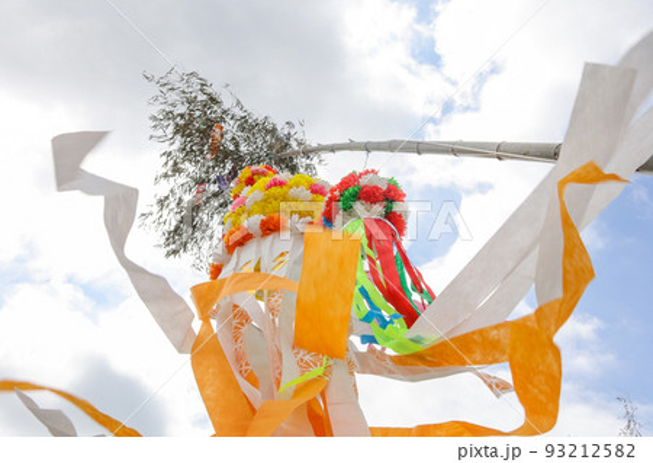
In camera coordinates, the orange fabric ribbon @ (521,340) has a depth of 10.6 ft.
